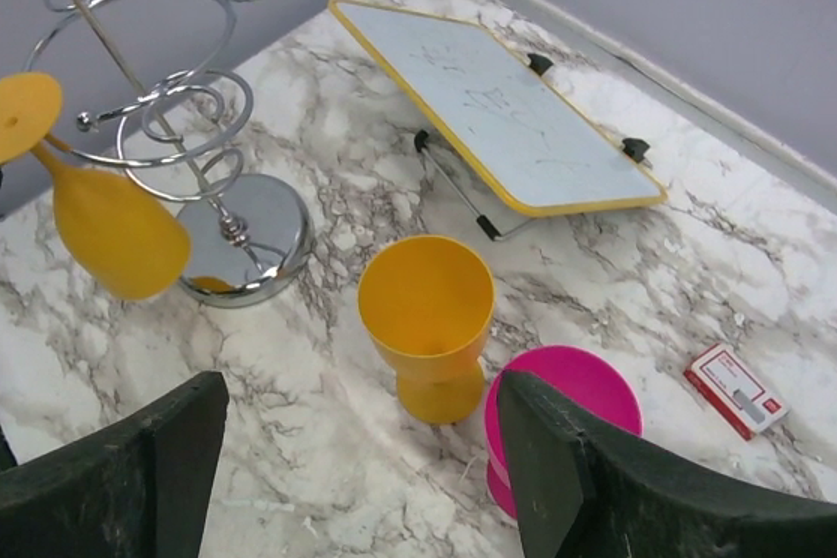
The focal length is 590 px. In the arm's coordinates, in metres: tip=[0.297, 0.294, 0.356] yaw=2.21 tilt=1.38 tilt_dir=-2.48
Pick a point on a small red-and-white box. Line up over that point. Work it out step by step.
Small red-and-white box: at (723, 380)
Spot straight below the gripper: (431, 543)
Error right in the picture ~ 0.236 m
Error up in the picture ~ 0.110 m
Picture right, in the arm's axes = (cos(yaw), sin(yaw)) = (cos(2.21), sin(2.21)) = (-0.597, 0.803)
Picture up, in the arm's axes = (-sin(yaw), cos(yaw)) = (-0.803, -0.597)
Move = error right * picture right + error up * picture up = 0.236 * (-0.597, 0.803) + 0.110 * (-0.803, -0.597) = (-0.229, 0.124) m
Target = tip + move = (0.297, 0.294) + (-0.229, 0.124) = (0.068, 0.418) m
Distance to move = sqrt((-0.229)**2 + 0.124**2) = 0.260 m
Lined up to begin with (within 0.02 m)? 0.260 >= 0.02, so no
